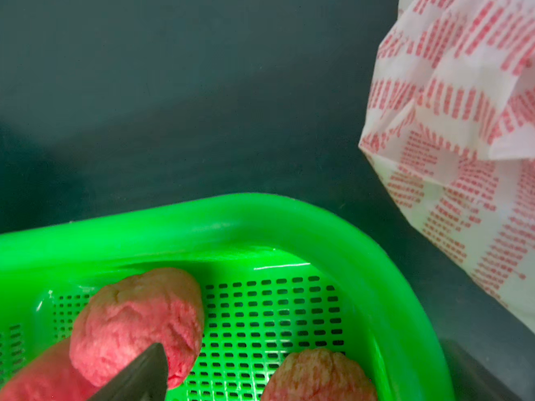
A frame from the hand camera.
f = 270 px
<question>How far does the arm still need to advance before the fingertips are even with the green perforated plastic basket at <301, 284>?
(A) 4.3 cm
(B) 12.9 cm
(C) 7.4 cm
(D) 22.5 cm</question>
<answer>C</answer>
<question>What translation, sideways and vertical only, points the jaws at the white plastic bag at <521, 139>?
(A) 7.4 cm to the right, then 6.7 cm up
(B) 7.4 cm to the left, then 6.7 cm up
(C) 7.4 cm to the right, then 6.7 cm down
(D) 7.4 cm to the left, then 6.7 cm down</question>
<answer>A</answer>
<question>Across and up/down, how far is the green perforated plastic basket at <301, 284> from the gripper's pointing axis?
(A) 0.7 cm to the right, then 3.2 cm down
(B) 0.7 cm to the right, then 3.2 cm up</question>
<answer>A</answer>
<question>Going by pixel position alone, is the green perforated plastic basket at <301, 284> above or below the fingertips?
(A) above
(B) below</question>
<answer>A</answer>
